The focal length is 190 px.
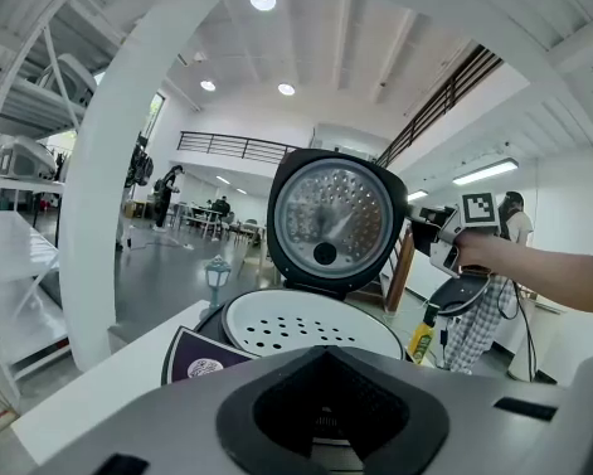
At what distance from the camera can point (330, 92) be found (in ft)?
19.986

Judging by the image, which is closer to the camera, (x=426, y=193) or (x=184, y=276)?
(x=184, y=276)

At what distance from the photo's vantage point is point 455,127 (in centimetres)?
165.8

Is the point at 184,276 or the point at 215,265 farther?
the point at 184,276

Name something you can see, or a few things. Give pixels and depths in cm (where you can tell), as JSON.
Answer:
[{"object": "lid", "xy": [334, 218]}, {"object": "control panel", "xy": [208, 360], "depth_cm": 11.3}]

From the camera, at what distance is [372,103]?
234.41 inches

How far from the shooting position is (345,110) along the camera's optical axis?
242.29 inches

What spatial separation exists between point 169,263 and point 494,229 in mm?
3091

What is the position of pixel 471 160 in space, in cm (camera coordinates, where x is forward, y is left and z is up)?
(218.1, -269.4, 128.9)

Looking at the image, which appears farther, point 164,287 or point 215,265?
point 164,287

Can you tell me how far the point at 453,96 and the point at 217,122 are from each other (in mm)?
7413

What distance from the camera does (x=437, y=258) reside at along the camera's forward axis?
0.950 ft

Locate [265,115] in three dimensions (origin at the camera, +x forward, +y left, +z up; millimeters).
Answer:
(6467, 1235, 4491)

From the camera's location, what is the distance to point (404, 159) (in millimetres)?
3210

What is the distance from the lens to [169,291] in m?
1.728

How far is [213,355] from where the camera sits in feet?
0.389

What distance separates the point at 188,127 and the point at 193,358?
8.999 meters

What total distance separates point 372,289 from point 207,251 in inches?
120.96
